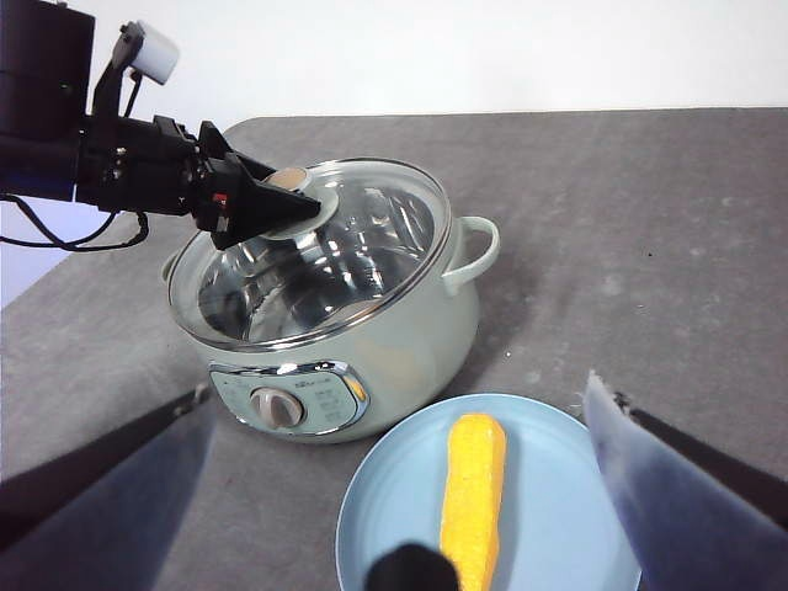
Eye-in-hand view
(1) Estimate the straight-line distance from the gripper tips to the plate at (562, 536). Give it in millimetres.
Solution: roughly 285 millimetres
(2) What is the corn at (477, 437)'s position relative to the fingertips, in the tool frame in millimetres?
Solution: right 52 millimetres; down 164 millimetres; forward 213 millimetres
(3) Camera view: the lid at (291, 286) left or right of the gripper?
Solution: left
